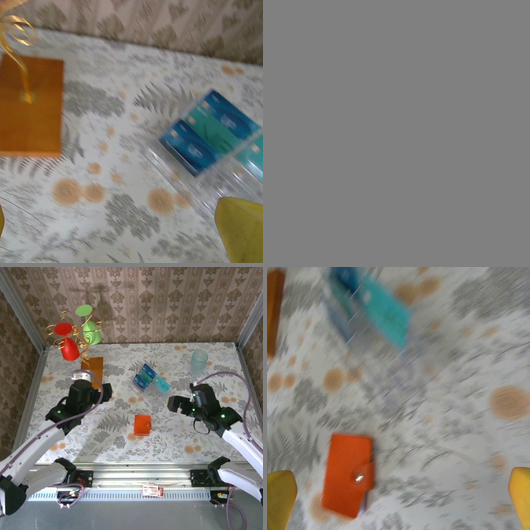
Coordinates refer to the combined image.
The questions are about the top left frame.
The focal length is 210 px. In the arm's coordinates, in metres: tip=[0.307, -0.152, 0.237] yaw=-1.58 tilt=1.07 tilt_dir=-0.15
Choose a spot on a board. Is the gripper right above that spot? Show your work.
Board: at (23, 107)
Spot straight below the gripper: (67, 254)
Gap right in the image ≈ -0.094 m
Gap up in the image ≈ 0.211 m
Image right, in the arm's axes = (cos(yaw), sin(yaw)) = (cos(-1.58), sin(-1.58)) = (-0.009, -1.000)
Image up, in the arm's axes = (-sin(yaw), cos(yaw)) = (1.000, -0.009)
Move = gap right × image right + gap up × image up = -0.094 × (-0.009, -1.000) + 0.211 × (1.000, -0.009) = (0.212, 0.092) m
Target = tip + move = (0.307, -0.152) + (0.212, 0.092) = (0.519, -0.060) m
Distance to move = √(0.212² + 0.092²) = 0.231 m
Lined up (within 0.02 m)? 0.231 ≥ 0.02, so no
